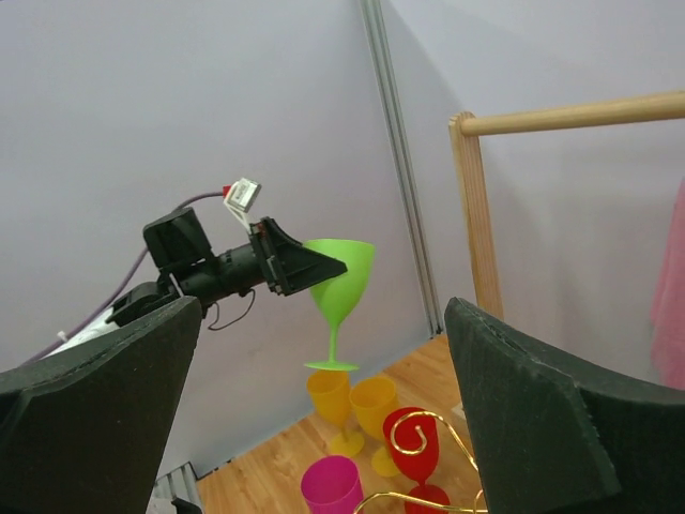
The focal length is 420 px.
estimated 3D distance, the spot at [311, 302] to the spot at [581, 422] (centimeters): 95.5
depth difference (the spot at [361, 185] farther than the spot at [595, 105]) (centimeters): 55.3
camera range to the spot at [378, 367] (centimeters): 115.5
the spot at [311, 302] z-depth (centimeters): 101.3
distance from camera to the spot at [81, 41] (centimeters): 69.9
